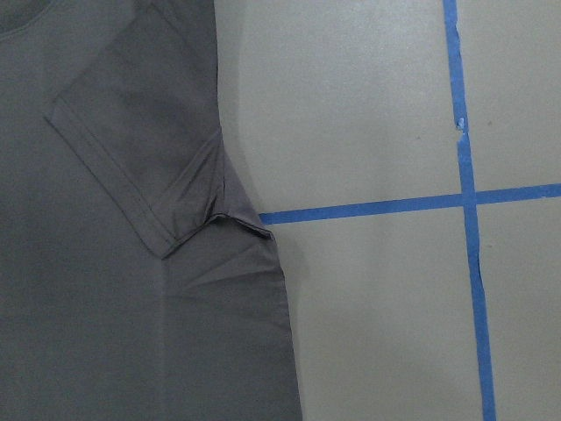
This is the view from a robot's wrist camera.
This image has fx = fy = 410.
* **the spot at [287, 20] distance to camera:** 33.7 centimeters
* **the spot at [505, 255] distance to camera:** 31.2 centimeters
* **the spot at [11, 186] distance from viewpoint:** 36.6 centimeters
